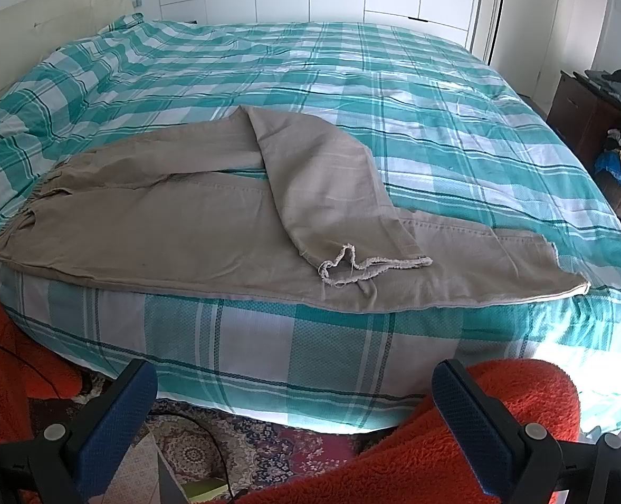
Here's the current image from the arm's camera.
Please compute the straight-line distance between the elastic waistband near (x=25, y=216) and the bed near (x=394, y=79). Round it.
Somewhere around 94 centimeters.
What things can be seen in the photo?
There is a pair of pants on a bed, red-orange fabric, a rug, white cabinets, dark wooden furniture and two gripper fingers.
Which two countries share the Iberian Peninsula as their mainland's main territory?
Spain and Portugal share most of the Iberian Peninsula.
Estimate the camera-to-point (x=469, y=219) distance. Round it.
The depth is 45 centimeters.
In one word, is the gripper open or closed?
Open
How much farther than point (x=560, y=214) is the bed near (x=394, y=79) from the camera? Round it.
35 centimeters more distance.
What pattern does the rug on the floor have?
An ornate floral pattern
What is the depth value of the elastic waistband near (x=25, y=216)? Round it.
The camera is 40 centimeters from the elastic waistband near (x=25, y=216).
